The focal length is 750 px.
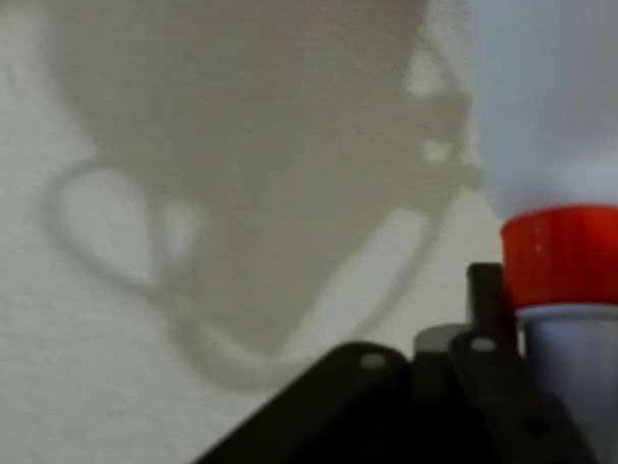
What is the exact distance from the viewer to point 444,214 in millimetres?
525

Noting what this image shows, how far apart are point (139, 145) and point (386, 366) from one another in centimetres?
30.3

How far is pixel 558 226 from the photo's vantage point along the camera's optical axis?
0.140m

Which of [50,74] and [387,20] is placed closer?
[50,74]

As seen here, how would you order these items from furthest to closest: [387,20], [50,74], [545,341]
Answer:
[387,20], [50,74], [545,341]

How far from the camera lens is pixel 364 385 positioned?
0.113 m

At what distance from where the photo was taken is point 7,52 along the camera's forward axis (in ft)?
1.220

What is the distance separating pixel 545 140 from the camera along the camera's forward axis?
14.4cm

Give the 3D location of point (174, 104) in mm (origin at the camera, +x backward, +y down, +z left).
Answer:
(-419, -68, 70)

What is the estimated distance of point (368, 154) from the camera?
0.500 meters

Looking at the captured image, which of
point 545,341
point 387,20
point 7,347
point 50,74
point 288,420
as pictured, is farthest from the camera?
point 387,20

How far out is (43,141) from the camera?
1.210 ft

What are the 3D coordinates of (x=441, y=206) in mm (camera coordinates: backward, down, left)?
(-526, -18, -94)

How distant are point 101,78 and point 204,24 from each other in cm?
7.9

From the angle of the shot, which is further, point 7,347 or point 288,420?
point 7,347

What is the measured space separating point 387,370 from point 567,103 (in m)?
0.067

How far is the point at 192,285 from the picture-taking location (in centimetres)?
39.4

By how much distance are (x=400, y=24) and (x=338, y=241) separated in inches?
7.69

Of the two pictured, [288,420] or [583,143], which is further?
[583,143]

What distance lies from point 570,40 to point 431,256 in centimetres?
36.9

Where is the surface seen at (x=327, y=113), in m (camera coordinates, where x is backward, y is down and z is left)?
(-0.487, -0.076, -0.012)

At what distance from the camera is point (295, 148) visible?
46.2 cm

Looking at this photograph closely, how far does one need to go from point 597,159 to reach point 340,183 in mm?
339
